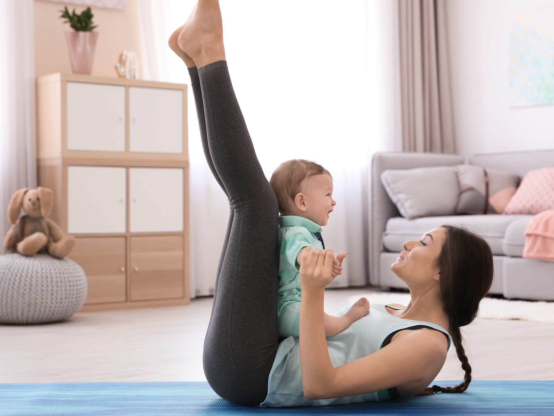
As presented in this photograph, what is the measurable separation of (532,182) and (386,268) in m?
1.01

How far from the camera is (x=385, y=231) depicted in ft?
15.1

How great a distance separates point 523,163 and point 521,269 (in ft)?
3.74

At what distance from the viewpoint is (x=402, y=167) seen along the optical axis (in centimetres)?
471

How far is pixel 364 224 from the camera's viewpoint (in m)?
5.05

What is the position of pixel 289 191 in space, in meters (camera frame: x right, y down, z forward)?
(0.03, -0.04, 1.62)

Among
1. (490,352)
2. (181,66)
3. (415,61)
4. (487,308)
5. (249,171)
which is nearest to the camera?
(249,171)

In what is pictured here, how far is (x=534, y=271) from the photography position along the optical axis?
3.66m

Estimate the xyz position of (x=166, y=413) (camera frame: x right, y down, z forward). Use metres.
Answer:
(-0.24, 0.44, 1.57)

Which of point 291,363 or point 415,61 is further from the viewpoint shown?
point 415,61

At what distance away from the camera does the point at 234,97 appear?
4.92ft

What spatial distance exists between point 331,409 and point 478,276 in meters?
0.44

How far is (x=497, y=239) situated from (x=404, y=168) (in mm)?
985

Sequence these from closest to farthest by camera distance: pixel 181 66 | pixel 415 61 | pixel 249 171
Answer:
pixel 249 171 → pixel 181 66 → pixel 415 61

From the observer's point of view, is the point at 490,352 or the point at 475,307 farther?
the point at 490,352

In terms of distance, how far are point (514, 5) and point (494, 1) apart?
0.17 meters

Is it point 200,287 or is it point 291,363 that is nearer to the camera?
point 291,363

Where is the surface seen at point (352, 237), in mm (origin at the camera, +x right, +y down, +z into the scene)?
(517, 203, 4978)

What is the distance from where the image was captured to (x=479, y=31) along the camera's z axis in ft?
17.3

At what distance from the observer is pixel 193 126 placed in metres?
4.30

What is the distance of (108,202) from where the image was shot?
12.0ft

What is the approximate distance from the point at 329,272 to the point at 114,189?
2.46m

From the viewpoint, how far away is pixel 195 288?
4.29 metres
